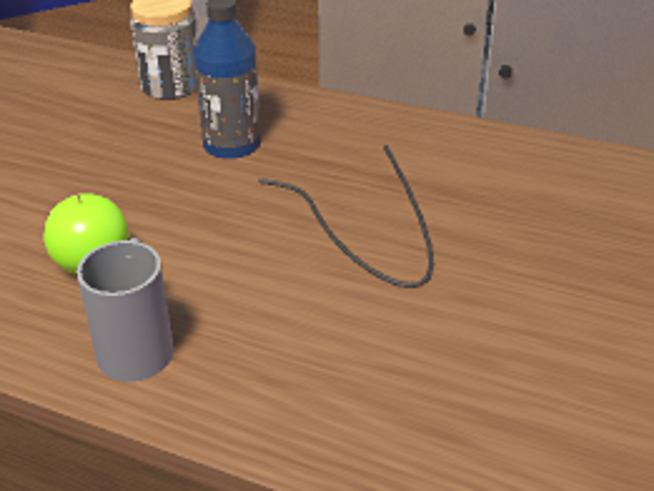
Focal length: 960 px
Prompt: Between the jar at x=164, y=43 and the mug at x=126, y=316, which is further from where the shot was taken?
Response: jar

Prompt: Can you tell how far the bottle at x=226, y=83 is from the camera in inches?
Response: 39.1

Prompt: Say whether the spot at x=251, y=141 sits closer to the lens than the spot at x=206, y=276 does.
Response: no

